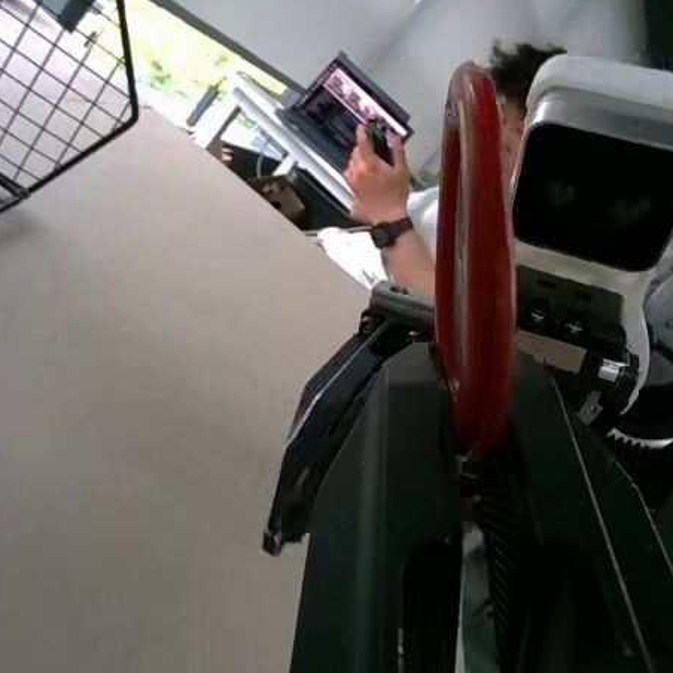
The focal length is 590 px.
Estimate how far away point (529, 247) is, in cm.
16.3
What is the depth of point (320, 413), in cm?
12.4
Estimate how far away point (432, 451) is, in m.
0.066
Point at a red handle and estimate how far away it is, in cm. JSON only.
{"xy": [475, 300], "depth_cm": 6.6}
